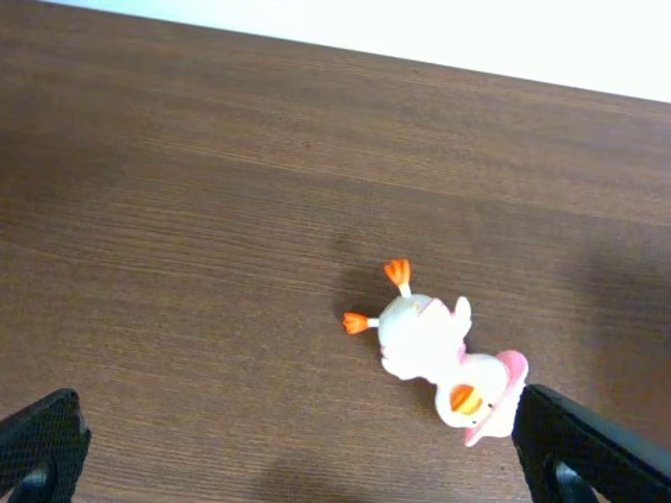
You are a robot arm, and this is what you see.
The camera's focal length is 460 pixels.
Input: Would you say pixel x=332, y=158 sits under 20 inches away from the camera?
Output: Yes
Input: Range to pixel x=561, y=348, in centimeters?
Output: 36 centimeters
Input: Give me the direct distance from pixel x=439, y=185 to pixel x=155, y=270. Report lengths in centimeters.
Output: 25 centimeters
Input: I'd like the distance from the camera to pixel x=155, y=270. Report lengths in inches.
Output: 13 inches
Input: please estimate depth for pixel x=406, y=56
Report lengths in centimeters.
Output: 45 centimeters
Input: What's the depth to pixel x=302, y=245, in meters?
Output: 0.36 meters
